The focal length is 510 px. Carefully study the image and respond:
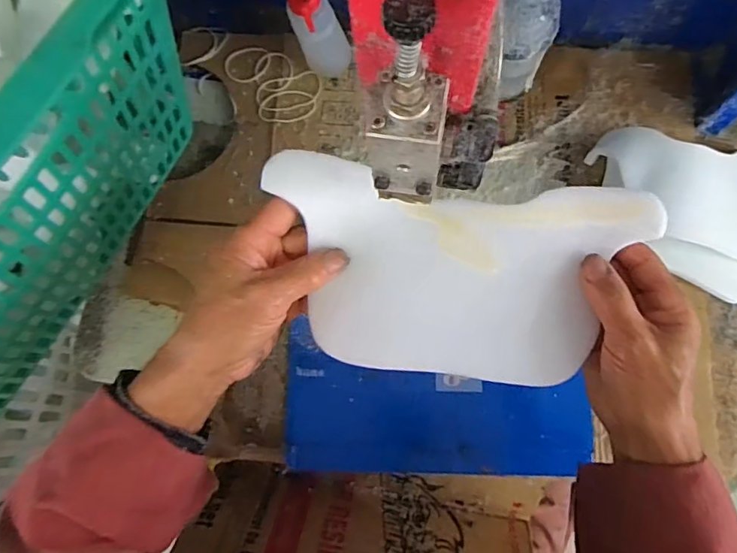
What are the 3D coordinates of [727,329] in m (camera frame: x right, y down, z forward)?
(0.376, 0.056, 0.516)

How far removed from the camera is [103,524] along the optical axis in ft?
0.976

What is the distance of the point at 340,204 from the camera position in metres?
0.333

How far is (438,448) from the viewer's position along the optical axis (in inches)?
19.80

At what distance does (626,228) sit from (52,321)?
435mm

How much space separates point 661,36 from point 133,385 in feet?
2.153

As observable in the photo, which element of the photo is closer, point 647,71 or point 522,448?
point 522,448

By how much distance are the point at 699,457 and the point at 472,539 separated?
28.8 centimetres

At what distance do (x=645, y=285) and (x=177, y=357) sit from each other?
0.299m

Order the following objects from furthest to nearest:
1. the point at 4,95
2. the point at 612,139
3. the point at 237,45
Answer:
the point at 237,45
the point at 612,139
the point at 4,95

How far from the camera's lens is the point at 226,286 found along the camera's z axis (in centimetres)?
30.5

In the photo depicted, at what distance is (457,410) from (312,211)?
0.274 meters

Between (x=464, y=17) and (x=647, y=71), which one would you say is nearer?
(x=464, y=17)

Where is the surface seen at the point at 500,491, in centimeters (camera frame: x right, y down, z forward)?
(14.2, 23.0, 53.6)

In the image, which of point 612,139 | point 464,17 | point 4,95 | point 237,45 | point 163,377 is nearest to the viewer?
point 464,17

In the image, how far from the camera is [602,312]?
0.319 m

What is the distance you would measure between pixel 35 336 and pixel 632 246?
44.7 cm

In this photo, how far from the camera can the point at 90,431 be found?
29.9cm

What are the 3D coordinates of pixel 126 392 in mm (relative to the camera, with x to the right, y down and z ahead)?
(-145, 70, 308)

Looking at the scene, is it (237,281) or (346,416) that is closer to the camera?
(237,281)

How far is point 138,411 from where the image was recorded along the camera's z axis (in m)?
0.304

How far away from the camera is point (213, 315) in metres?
0.301

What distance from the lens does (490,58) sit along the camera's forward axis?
0.824 feet
